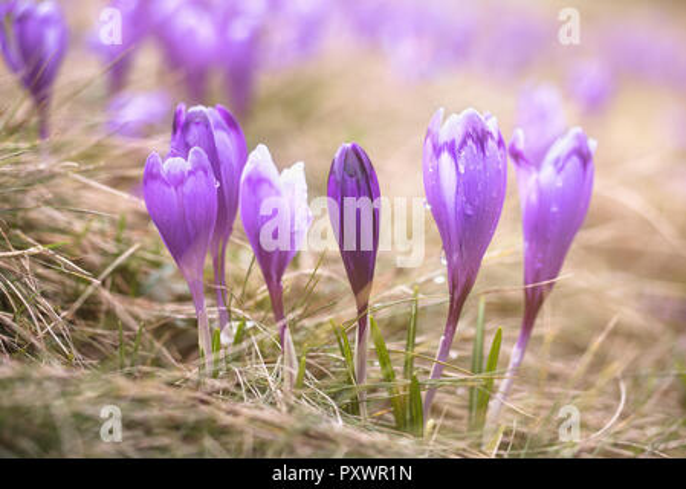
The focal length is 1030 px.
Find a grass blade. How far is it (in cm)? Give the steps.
Location: (388, 375)
Endpoints: (370, 315), (402, 428)
Size in the image = sqrt((402 - 370)**2 + (428 - 315)**2) = 117 px
Real size ~ 4.0 cm
Distance = focal length * real size / size in the image = 1030 * 4.0 / 117 = 35.2 cm
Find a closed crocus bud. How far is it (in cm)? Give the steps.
Location: (463, 204)
Endpoints: (427, 417), (469, 109)
Size in the image = sqrt((469 - 427)**2 + (417 - 109)**2) = 311 px
Real size ~ 9.7 cm
Distance = focal length * real size / size in the image = 1030 * 9.7 / 311 = 32.1 cm
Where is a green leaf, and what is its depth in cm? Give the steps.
Location: (477, 361)
Endpoints: (472, 428), (482, 295)
Size in the image = sqrt((482 - 472)**2 + (428 - 295)**2) = 133 px
Real size ~ 4.9 cm
Distance = focal length * real size / size in the image = 1030 * 4.9 / 133 = 37.9 cm
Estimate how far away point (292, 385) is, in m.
0.335
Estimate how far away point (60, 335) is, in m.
0.367
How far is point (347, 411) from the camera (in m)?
0.353
